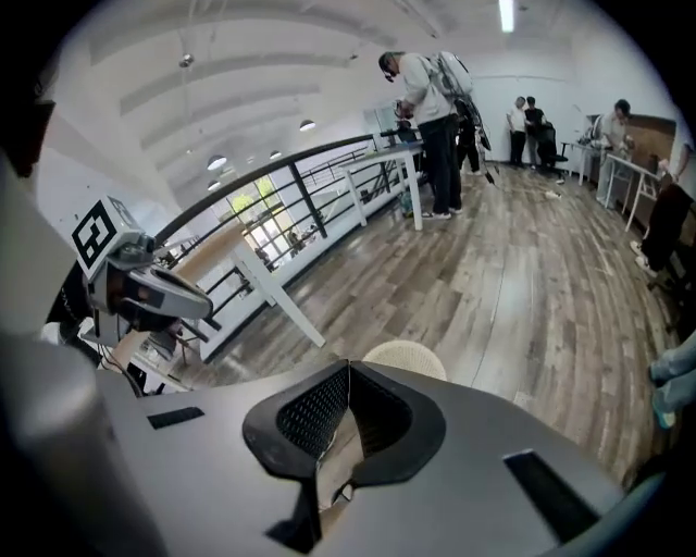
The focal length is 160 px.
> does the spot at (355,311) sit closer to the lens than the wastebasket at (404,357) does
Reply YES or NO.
NO.
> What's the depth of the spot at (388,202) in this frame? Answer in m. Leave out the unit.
2.19
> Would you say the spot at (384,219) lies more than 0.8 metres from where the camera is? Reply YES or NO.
YES.
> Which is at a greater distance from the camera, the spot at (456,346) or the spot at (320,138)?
spot at (320,138)
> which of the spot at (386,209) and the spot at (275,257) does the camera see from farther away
spot at (386,209)
